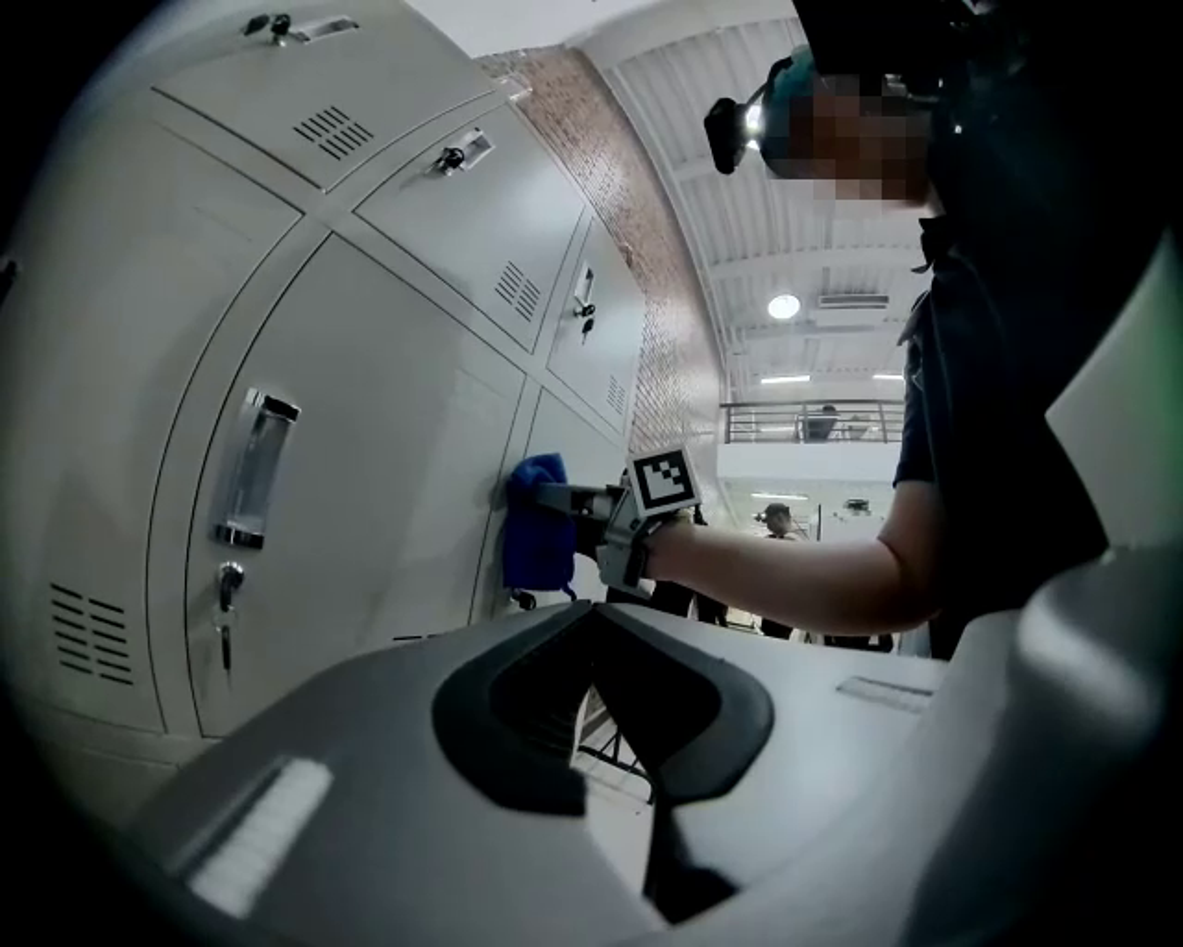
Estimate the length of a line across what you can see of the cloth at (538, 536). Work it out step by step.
Actual size ≈ 16.3 cm
Edges: (538, 455), (538, 590)
Apparent size = 590 - 455 = 135 px
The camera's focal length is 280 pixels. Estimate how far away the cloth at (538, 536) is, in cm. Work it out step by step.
Distance = focal length * actual size / apparent size = 280 * 16.3 / 135 = 33.8 cm
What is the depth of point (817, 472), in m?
3.934
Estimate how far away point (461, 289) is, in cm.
25.5
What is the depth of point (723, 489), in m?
5.061
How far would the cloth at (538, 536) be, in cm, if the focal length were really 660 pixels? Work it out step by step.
Distance = focal length * actual size / apparent size = 660 * 16.3 / 135 = 79.7 cm
